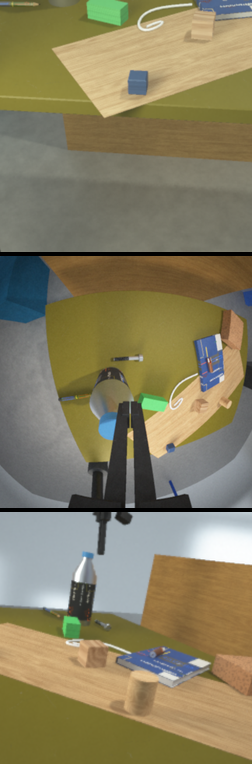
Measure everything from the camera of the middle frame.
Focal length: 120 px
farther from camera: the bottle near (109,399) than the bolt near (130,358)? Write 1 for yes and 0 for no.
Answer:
0
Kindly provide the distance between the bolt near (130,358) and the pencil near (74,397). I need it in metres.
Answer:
0.175 m
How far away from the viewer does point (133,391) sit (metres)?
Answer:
0.313 m
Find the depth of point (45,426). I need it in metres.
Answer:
1.185 m
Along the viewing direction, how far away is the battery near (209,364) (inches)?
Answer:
11.5 in
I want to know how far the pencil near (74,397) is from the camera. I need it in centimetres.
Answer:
28.9 cm
